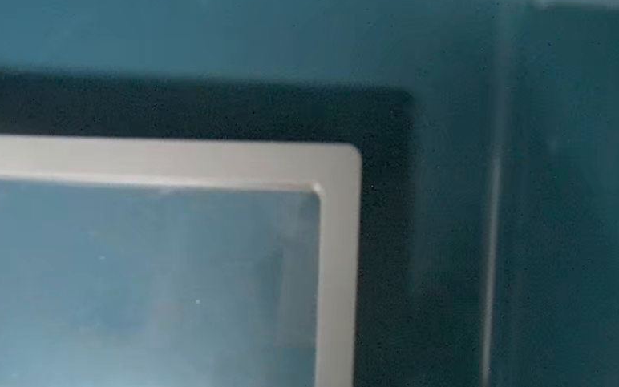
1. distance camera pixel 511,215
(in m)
About 0.117 m
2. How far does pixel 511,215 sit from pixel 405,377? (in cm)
About 4.2 cm
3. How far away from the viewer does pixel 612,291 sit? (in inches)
About 2.9 in
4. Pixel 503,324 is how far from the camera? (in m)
About 0.116 m
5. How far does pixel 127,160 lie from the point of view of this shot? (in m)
About 0.104 m
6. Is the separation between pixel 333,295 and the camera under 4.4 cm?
No
